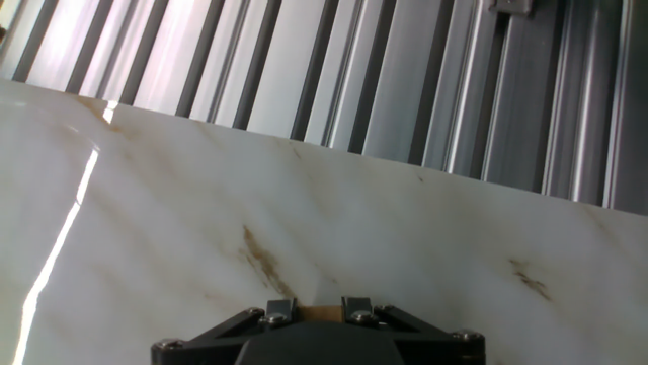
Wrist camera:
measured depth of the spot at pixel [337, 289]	11 inches
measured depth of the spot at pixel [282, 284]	11 inches
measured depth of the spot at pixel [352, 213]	11 inches
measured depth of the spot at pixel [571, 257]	11 inches
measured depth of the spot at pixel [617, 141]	12 inches
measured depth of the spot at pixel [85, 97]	12 inches
